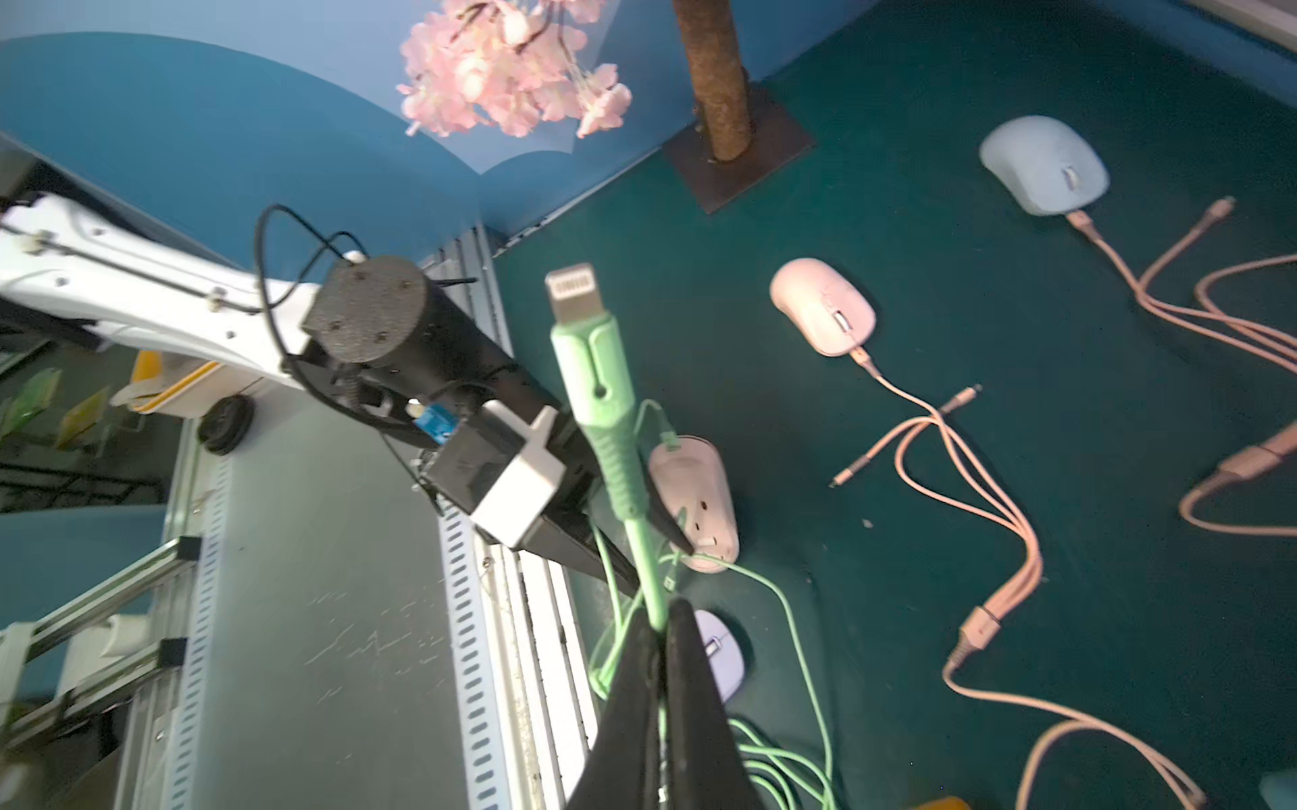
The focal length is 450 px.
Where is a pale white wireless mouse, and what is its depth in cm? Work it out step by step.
Pixel: (1037, 156)
Edge pixels: (1006, 122), (1083, 206)
Apparent size = sqrt((1083 - 1006)^2 + (206 - 122)^2) = 114 px
Actual size ≈ 10.2 cm
Depth = focal length * actual size / apparent size = 450 * 10.2 / 114 = 40.3 cm
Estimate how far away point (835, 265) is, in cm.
46.4
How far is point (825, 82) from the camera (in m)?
0.57
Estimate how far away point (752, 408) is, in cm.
43.6
